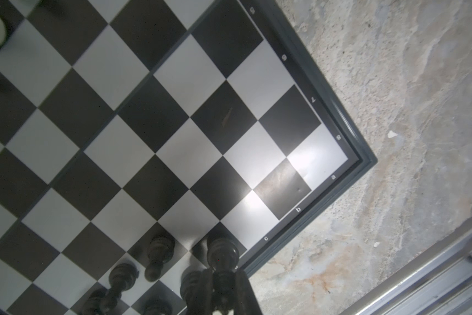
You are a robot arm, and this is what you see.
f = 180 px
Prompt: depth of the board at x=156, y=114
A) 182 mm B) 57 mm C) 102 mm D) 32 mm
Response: C

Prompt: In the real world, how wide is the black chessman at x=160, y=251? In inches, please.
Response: 0.5 in

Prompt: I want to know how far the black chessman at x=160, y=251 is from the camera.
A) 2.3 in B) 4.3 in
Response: B

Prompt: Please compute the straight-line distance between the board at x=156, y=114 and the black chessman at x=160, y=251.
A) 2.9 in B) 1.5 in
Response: A

